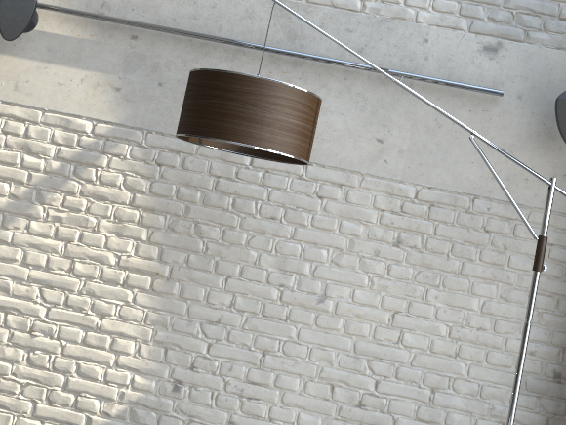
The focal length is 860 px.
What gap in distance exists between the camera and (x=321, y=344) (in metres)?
4.20

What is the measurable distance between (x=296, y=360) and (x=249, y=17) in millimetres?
1698

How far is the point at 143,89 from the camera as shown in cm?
431

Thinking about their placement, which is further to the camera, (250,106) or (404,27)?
(404,27)

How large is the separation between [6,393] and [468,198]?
2.44 meters

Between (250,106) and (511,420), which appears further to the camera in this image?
(511,420)

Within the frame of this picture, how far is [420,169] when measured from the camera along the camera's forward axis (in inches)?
165

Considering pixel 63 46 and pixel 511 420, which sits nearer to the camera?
pixel 511 420

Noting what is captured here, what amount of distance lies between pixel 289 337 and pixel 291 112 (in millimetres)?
1333

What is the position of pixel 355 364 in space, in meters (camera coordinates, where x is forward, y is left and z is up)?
(4.18, -0.35, -0.72)

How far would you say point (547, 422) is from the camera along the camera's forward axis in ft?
13.5

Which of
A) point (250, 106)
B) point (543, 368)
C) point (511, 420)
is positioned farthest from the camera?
point (543, 368)

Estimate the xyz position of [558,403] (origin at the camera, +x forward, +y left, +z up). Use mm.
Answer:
(4099, -1289, -886)

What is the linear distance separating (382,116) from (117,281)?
1526 mm

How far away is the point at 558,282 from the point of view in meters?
4.12

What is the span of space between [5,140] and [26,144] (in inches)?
4.4

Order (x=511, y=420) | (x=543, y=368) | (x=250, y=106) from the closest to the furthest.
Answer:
(x=250, y=106) → (x=511, y=420) → (x=543, y=368)

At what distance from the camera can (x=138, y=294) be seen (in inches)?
168

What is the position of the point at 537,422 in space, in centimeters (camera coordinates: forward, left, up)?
(410, -119, -97)

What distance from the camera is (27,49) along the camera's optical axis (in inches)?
172

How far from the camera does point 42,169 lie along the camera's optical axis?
14.2 ft

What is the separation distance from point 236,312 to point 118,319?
1.90 feet

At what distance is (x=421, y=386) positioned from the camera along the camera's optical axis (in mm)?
4147
